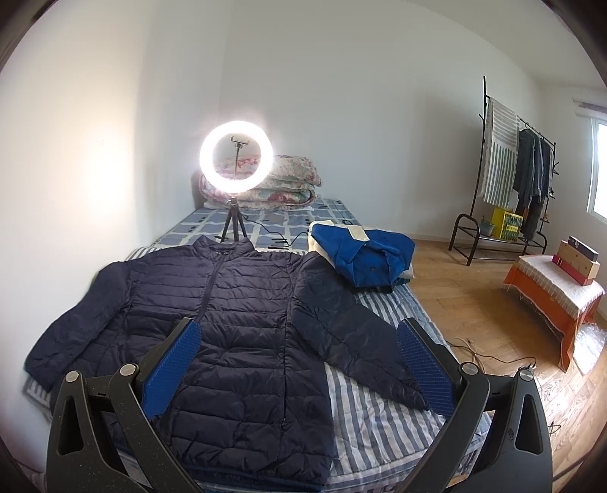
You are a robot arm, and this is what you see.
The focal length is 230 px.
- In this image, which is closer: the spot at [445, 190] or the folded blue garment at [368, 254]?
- Looks like the folded blue garment at [368, 254].
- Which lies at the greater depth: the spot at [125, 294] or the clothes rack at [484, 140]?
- Looks like the clothes rack at [484, 140].
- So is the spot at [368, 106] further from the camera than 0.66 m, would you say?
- Yes.
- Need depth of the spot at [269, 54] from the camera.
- Somewhere near 124.8 cm.
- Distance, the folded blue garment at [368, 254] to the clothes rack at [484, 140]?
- Around 160.5 cm.
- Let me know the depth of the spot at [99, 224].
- Approximately 50.3 cm.
